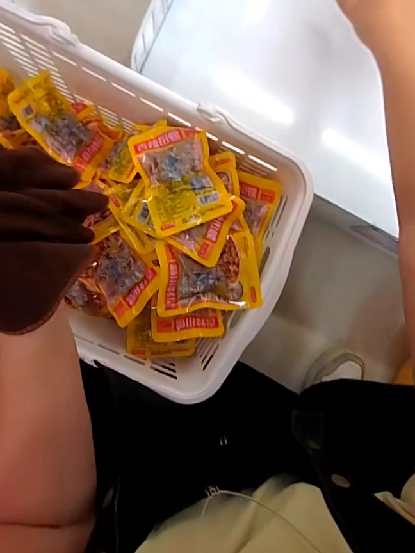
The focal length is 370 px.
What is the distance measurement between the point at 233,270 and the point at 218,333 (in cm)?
7.7

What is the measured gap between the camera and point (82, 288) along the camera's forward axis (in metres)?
0.450

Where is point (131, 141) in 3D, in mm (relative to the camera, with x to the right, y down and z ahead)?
(-84, -149, 407)

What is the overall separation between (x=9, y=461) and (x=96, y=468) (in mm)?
79

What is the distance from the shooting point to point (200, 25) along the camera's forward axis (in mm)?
479

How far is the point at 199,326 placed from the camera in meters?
0.436

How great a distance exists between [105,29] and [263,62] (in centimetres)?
23.2

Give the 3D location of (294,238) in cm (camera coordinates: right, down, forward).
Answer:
(9.6, -4.2, 40.3)

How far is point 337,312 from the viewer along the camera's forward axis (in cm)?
65.6

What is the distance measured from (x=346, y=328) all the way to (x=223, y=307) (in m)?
0.338

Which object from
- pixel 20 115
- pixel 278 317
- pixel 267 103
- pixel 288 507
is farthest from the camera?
pixel 278 317

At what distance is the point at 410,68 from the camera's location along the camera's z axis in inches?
13.48

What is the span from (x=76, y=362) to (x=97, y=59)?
0.968 feet

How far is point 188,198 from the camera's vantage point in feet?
1.302

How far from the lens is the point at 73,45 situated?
1.162 feet

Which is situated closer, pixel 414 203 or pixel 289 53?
pixel 414 203

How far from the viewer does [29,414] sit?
0.880 ft

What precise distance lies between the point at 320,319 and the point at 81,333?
416 mm

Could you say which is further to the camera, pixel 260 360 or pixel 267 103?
pixel 260 360

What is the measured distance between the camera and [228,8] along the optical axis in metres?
0.483

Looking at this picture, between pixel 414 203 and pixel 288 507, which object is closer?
pixel 288 507

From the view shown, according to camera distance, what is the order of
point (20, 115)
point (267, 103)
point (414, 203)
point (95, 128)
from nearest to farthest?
point (414, 203) < point (20, 115) < point (95, 128) < point (267, 103)

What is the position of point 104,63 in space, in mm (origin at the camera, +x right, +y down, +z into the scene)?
(-104, -215, 371)
